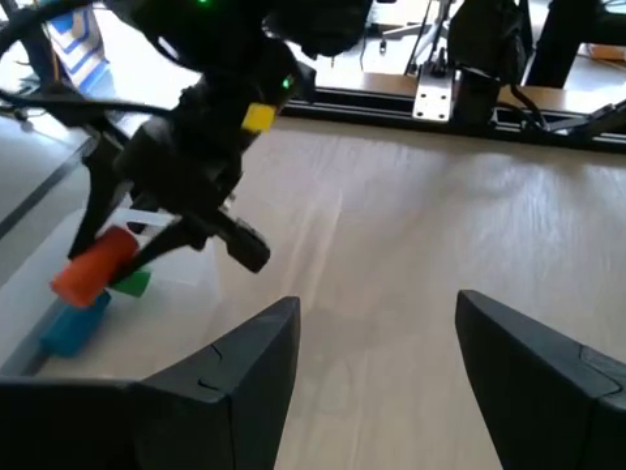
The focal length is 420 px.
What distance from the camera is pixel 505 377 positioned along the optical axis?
0.079 metres

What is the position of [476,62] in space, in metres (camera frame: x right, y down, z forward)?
(0.199, -0.210, 0.506)

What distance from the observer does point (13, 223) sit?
178.3 centimetres

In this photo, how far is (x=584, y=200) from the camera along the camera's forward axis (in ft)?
1.590

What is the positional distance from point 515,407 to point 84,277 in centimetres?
28.7

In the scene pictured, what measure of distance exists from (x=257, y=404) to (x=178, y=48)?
23.2cm

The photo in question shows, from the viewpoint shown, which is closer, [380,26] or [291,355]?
[291,355]

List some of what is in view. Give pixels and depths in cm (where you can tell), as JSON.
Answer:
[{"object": "green block", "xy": [134, 282]}, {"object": "blue block", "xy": [76, 325], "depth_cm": 36.4}]

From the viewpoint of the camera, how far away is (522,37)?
0.487m

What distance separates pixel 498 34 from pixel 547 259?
0.861 ft

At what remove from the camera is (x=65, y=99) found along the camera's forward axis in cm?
26.1

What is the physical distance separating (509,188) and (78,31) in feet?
9.248

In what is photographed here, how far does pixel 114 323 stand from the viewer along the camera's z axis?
394mm

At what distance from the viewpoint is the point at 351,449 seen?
0.309m

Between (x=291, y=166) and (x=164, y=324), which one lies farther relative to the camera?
(x=291, y=166)

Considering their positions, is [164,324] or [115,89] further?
[115,89]

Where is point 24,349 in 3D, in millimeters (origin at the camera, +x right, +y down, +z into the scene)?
(-231, 91, 341)

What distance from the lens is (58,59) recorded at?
237.7 cm
